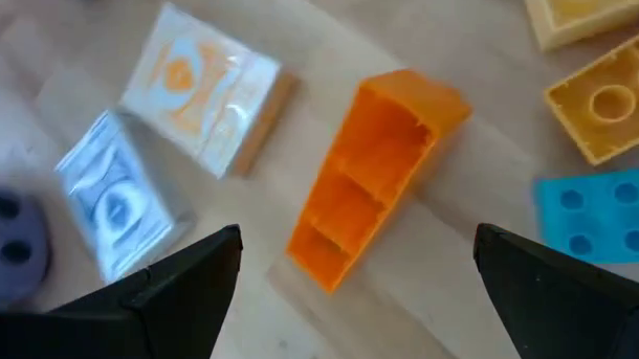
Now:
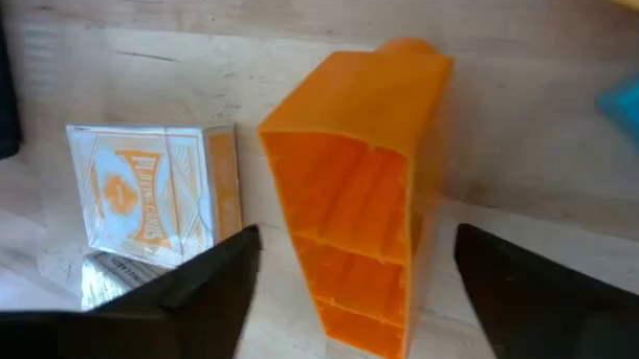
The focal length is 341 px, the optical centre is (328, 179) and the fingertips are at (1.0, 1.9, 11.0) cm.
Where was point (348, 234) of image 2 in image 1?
[364, 172]
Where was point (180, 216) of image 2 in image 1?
[223, 116]
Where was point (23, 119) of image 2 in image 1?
out of view
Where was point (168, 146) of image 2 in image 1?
[245, 63]
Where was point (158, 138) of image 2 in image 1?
[241, 54]
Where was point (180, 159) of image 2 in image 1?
[249, 77]
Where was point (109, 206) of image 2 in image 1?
[163, 79]
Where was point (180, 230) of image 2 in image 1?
[215, 126]
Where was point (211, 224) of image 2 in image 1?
[244, 133]
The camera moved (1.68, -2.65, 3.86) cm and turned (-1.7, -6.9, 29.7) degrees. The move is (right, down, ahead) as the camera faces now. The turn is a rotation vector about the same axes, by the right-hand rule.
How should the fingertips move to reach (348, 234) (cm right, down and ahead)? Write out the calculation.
Same point in image 1: (364, 172)
Lens distortion: small
Without the rotation = (364, 172) rotated by (1.7, 6.9, -29.7) degrees = (393, 134)
Shift in y = 134 - 234 = -100 px
Pixels from centre = 134 - 179 = -45 px
Depth = (focal length * move down - pixels from centre * move ahead) / shift = (341 * (-2.65) - (-45) * 3.86) / (-100) = (-903.65 - (-173.7)) / (-100) = -729.95 / (-100) = 7.3 cm
Right of the camera = (x - centre x) * depth / focal length = (348 - 328) * 7.3 / 341 = 0.4 cm
Down from the camera = (y - centre y) * depth / focal length = (234 - 179) * 7.3 / 341 = 1.2 cm
From the fingertips = (right, down, depth) - fingertips = (0.4, 1.2, 7.3) - (1.0, 1.9, 11.0) = (-0.6, -0.7, -3.7) cm
Between the fingers? no
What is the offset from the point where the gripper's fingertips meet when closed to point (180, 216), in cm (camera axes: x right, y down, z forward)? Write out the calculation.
Same point in image 1: (223, 116)
Lens distortion: small
Without the rotation = (223, 116) rotated by (1.7, 6.9, -29.7) degrees = (245, 157)
Shift in x = 245 - 180 = 65 px
Pixels from centre = 245 - 328 = -83 px
Depth = (focal length * move right - pixels from centre * move ahead) / shift = (341 * 1.68 - (-83) * 3.86) / 65 = (572.88 - (-320.38)) / 65 = 893.26 / 65 = 13.7 cm
Right of the camera = (x - centre x) * depth / focal length = (180 - 328) * 13.7 / 341 = -5.9 cm
Down from the camera = (y - centre y) * depth / focal length = (216 - 179) * 13.7 / 341 = 1.5 cm
From the fingertips = (right, down, depth) - fingertips = (-5.9, 1.5, 13.7) - (1.0, 1.9, 11.0) = (-6.9, -0.4, 2.7) cm
Between the fingers? no
